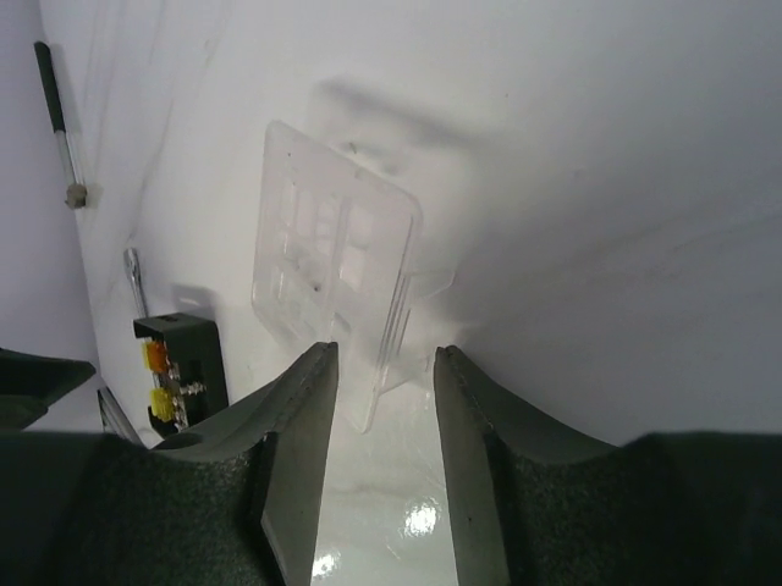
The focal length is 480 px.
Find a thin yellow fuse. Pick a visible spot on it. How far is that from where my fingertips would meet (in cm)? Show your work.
Where the fingertips would meet: pixel (376, 354), depth: about 14.9 cm
Thin yellow fuse: pixel (161, 403), depth: about 33.8 cm
Forward = object depth - fingertip depth = 33.8 - 14.9 = 18.9 cm
Right of the fingertips: about -15.9 cm
Down from the fingertips: about 5.8 cm
Straight-line distance = sqrt(forward^2 + right^2 + down^2) = sqrt(18.9^2 + (-15.9)^2 + 5.8^2) = 25.4 cm
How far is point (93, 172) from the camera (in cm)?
57.9
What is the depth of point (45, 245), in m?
0.745
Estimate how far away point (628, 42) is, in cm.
10.0
